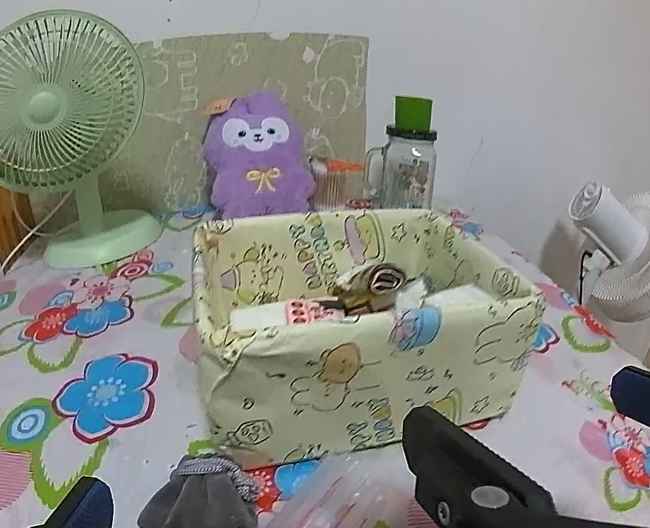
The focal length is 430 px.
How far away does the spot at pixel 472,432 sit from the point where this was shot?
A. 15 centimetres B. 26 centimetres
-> B. 26 centimetres
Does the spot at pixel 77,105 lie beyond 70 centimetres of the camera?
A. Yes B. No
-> B. No
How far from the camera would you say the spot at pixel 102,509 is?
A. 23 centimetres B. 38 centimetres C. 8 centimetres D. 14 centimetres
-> C. 8 centimetres
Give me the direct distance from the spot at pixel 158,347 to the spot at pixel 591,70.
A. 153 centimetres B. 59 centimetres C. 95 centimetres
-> C. 95 centimetres
